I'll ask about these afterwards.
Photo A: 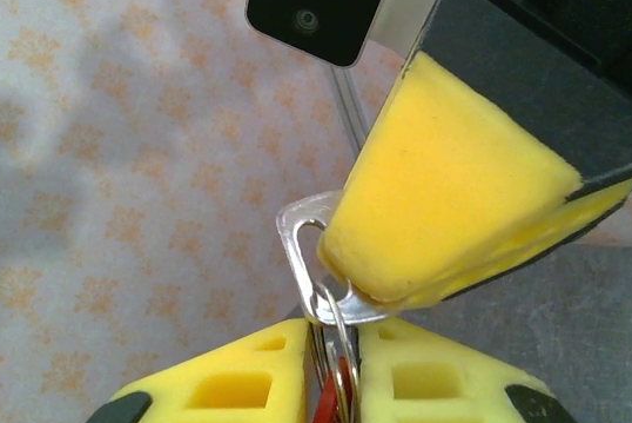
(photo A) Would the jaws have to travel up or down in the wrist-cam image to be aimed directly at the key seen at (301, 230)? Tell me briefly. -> Up, toward the key seen at (301, 230).
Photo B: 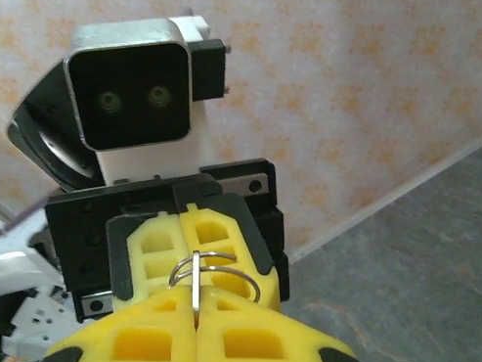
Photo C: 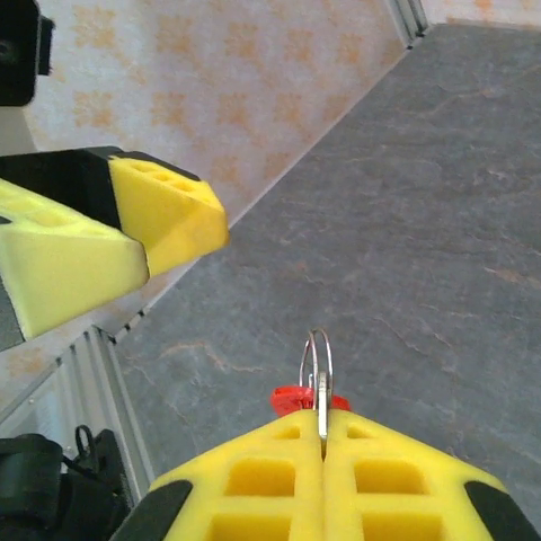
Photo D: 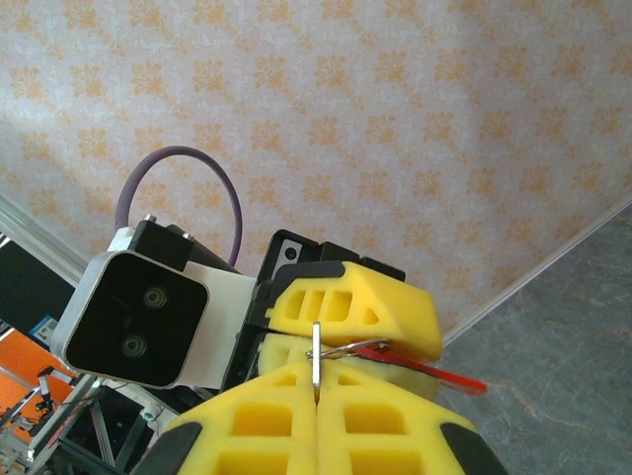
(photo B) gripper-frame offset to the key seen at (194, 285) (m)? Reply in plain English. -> 0.002 m to the left, 0.010 m up and 0.003 m back in the hand's frame.
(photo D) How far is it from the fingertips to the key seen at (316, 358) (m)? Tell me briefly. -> roughly 0.011 m
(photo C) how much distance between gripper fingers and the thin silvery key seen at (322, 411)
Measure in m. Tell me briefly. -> Close to 0.010 m.
